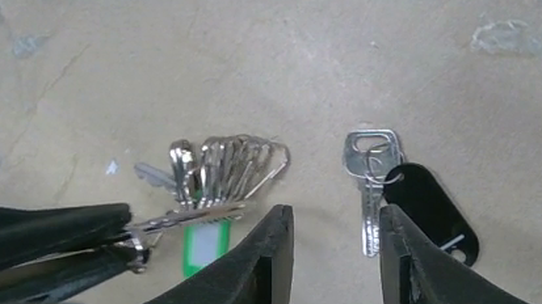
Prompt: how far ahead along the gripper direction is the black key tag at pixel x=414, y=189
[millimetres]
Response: 38

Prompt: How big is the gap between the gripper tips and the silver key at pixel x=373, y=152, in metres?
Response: 0.069

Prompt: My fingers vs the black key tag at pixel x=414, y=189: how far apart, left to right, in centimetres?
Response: right by 3.1

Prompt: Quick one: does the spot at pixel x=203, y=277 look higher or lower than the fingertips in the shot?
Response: lower

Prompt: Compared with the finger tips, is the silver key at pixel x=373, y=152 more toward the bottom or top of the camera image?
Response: top

